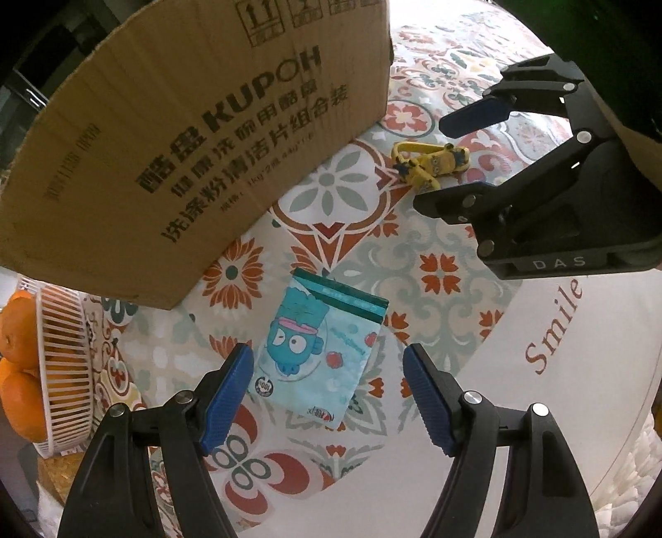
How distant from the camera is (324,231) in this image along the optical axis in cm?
16.2

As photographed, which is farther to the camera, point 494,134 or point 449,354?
point 494,134

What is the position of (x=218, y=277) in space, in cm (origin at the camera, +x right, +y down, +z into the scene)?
(-7.7, -0.3, 16.7)

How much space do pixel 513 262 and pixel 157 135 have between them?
140 millimetres

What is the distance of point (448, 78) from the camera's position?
7.15 inches

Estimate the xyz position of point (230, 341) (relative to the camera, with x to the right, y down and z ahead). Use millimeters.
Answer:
(-64, 39, 156)

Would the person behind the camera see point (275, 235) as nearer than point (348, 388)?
No

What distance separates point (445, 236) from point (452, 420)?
0.12m

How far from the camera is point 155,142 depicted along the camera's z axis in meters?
0.07

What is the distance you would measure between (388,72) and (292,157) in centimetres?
9.3

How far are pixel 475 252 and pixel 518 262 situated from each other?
0.269 feet

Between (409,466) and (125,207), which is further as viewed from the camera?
(409,466)

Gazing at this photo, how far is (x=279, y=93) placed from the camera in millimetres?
96

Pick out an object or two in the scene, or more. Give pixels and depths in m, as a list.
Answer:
- cardboard box [186,157]: 0.090 m
- light blue tissue pack [319,352]: 0.119 m

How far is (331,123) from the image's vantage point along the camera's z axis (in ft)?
0.46

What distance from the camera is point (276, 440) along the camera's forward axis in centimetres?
13.8

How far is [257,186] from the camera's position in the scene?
5.62 inches

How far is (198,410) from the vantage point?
6.9cm
